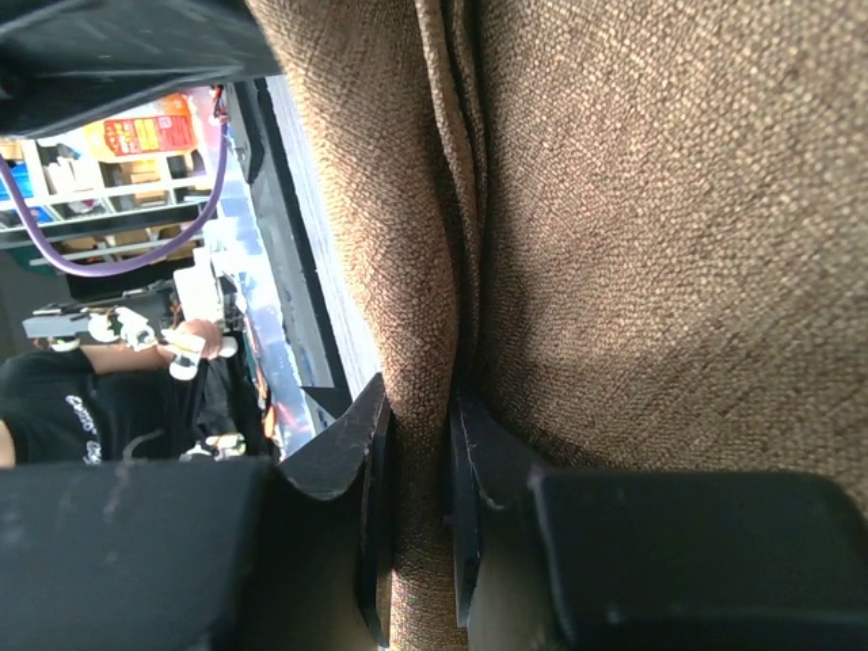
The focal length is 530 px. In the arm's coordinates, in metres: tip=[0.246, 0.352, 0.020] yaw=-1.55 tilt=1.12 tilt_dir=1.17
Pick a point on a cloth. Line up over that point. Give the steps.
Cloth: at (594, 204)
Spot straight below the gripper: (450, 381)
Gap right in the image ~ 0.047 m
Gap up in the image ~ 0.064 m
Image right, in the arm's axes = (cos(yaw), sin(yaw)) = (cos(-1.55), sin(-1.55)) = (0.021, -1.000)
Image up, in the arm's axes = (-sin(yaw), cos(yaw)) = (1.000, 0.021)
Move = gap right * image right + gap up * image up = 0.047 * (0.021, -1.000) + 0.064 * (1.000, 0.021) = (0.065, -0.046) m
Target = tip + move = (0.246, 0.352) + (0.065, -0.046) = (0.311, 0.306) m
Distance to move = sqrt(0.065**2 + (-0.046)**2) = 0.080 m
Lined up before the move (within 0.02 m)? 0.080 >= 0.02, so no
